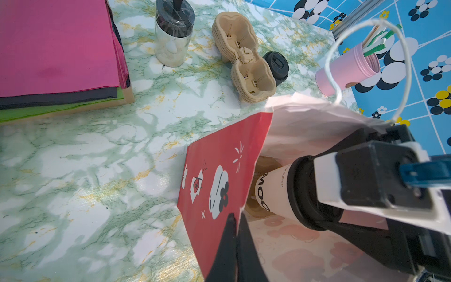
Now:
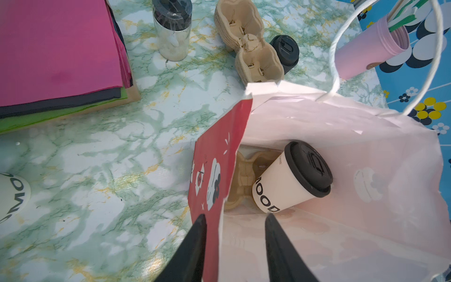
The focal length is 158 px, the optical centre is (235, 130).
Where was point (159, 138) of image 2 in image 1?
[151, 142]
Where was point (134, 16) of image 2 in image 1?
[132, 20]
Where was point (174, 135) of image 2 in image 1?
[168, 140]
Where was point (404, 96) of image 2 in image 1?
[376, 113]
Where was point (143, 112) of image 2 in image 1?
[136, 115]
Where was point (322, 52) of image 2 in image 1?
[307, 70]
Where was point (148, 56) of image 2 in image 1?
[145, 60]
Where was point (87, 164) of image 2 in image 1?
[70, 168]
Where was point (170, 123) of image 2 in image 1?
[164, 127]
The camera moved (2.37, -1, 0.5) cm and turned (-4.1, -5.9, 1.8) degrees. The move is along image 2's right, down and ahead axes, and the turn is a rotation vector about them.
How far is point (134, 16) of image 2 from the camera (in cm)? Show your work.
In image 1: (132, 20)
Lens distortion: small, but non-square pixels can throw off triangulation
Depth: about 33.9 cm
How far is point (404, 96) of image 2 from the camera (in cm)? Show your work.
In image 1: (376, 113)
Lens distortion: small
Corrected for the turn = (376, 113) rotated by (4.1, 5.9, -1.8) degrees = (409, 94)
Disparity in x = 409 - 404 = 5 px, too small to triangulate
Depth: about 61.7 cm
